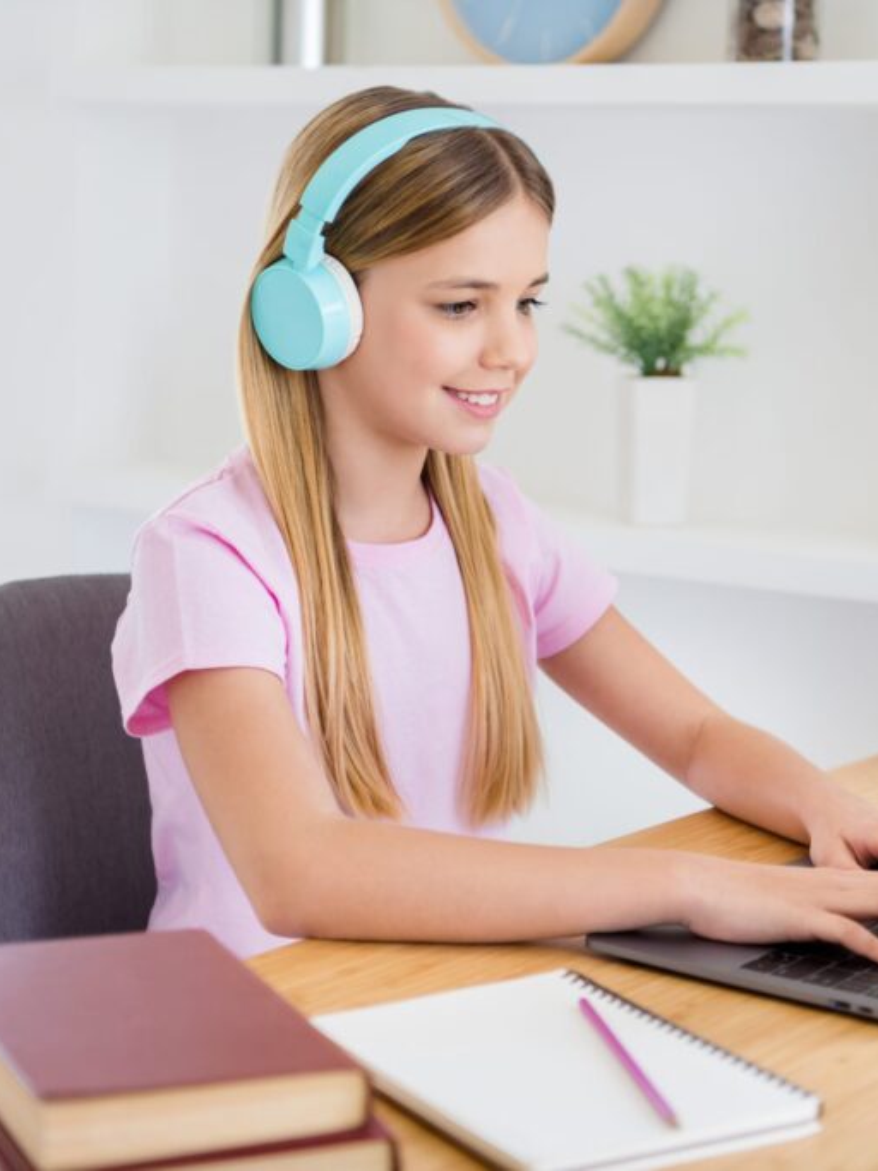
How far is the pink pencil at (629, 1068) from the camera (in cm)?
89.4
